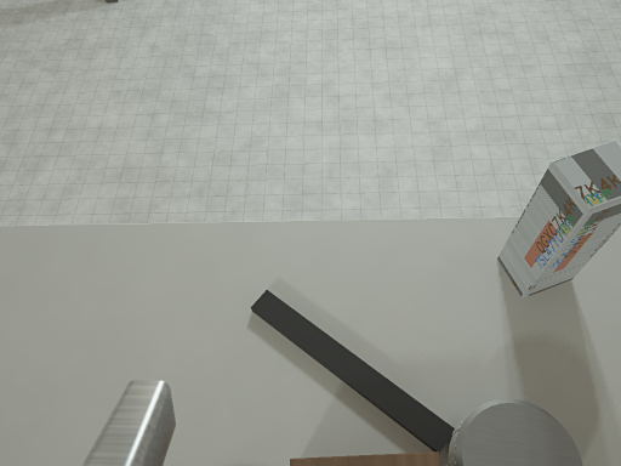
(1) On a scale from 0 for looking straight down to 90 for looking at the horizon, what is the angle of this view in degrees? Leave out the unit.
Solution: 31
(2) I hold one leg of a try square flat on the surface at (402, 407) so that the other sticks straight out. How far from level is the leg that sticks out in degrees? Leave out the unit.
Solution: 90
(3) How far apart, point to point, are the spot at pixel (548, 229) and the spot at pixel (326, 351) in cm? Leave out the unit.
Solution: 19.4
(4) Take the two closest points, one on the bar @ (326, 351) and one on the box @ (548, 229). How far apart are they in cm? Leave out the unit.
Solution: 13.0
